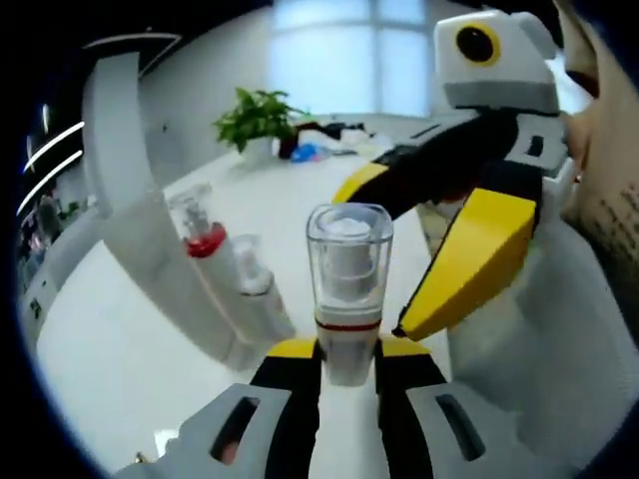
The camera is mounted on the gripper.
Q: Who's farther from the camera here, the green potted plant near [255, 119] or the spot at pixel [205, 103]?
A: the spot at pixel [205, 103]
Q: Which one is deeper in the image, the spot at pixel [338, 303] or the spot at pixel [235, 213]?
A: The spot at pixel [235, 213] is farther.
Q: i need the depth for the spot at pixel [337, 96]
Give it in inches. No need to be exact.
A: Around 68 inches.
